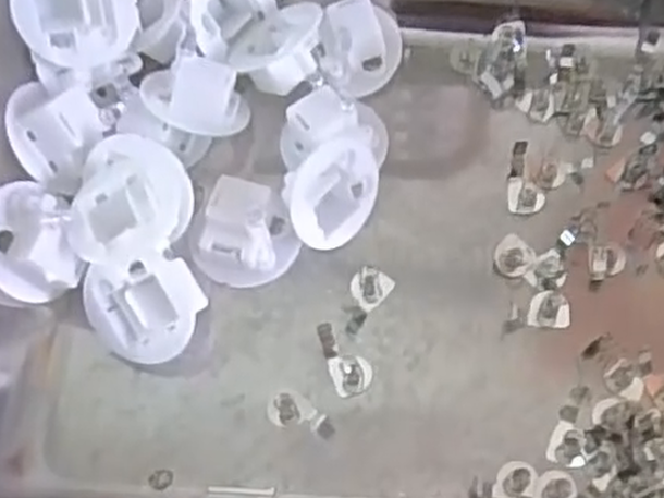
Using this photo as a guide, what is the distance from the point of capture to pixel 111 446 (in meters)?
0.24

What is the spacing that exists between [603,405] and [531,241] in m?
0.06

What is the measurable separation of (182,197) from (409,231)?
6.7 cm

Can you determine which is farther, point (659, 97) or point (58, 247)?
point (659, 97)

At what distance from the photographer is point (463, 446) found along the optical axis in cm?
23.3

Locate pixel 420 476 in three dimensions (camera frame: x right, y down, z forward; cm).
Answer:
(2.4, 6.2, 23.0)

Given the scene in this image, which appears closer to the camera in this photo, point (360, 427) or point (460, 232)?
point (360, 427)

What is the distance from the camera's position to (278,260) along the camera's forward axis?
0.26m

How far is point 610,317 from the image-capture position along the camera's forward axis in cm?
25.0

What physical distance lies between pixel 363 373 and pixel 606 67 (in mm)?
134

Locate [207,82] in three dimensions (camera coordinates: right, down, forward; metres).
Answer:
(-0.036, -0.049, 0.270)

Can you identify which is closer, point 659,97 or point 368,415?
point 368,415

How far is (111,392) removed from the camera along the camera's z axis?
0.25 meters

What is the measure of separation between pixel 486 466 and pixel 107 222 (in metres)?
0.12

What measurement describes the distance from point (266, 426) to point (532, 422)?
0.243 feet

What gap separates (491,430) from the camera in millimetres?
234

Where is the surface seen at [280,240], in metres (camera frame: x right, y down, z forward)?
(-0.015, -0.002, 0.263)

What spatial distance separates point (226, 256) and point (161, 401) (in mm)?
45

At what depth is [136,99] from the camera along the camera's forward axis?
270 mm

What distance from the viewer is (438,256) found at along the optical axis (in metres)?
0.26

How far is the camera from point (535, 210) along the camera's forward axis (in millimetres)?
266
